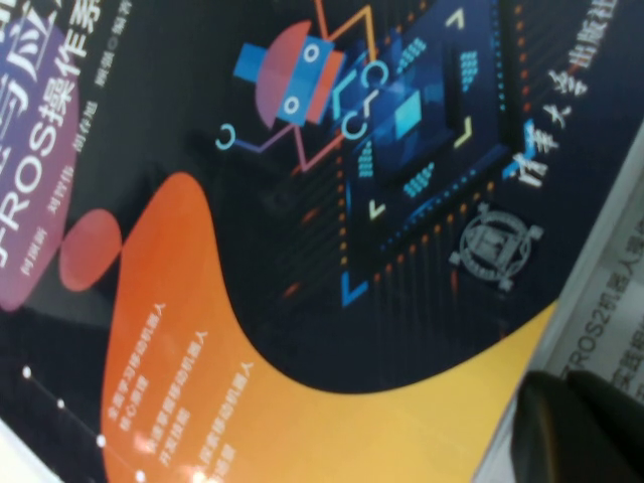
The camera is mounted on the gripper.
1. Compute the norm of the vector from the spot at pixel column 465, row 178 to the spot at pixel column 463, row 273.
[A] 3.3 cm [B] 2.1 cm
[B]
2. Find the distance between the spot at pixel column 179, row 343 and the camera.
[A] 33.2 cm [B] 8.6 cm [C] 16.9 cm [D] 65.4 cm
[C]
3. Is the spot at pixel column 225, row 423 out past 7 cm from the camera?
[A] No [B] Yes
[B]
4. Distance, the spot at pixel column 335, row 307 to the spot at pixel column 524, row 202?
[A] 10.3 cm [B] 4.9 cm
[B]
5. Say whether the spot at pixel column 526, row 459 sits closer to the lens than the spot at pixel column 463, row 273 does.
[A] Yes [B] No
[A]
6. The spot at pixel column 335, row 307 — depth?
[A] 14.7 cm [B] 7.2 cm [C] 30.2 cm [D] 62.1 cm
[A]
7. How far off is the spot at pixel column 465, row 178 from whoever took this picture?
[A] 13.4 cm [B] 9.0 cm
[A]
